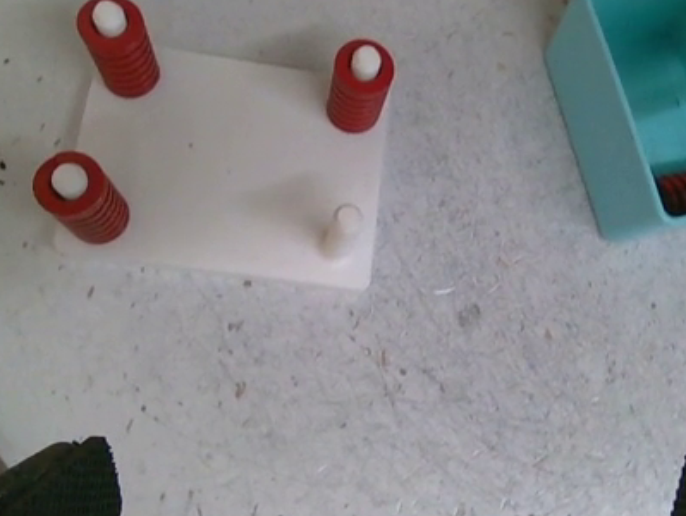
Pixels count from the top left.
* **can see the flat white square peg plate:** yes
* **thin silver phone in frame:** no
